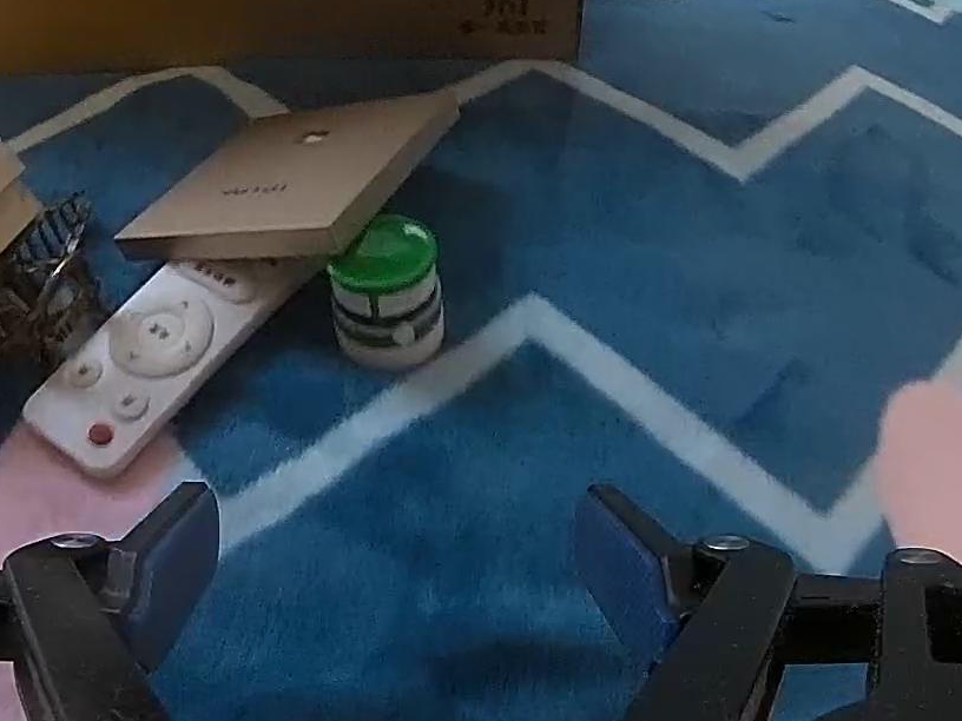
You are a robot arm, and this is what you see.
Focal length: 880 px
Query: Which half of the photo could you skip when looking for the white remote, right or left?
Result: right
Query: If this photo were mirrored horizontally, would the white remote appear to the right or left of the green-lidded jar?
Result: right
